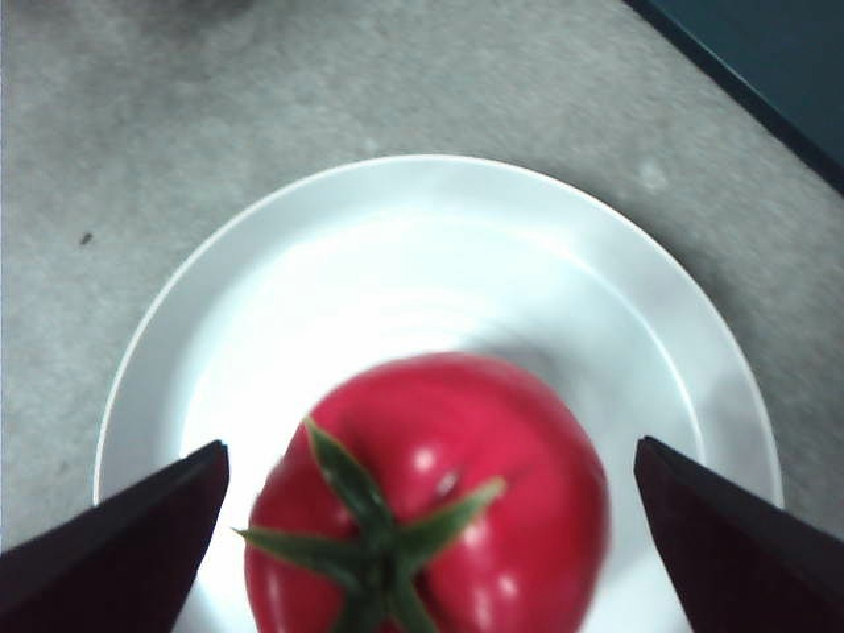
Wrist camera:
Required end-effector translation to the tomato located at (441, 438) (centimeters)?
0.1 cm right / 0.6 cm up / 0.2 cm back
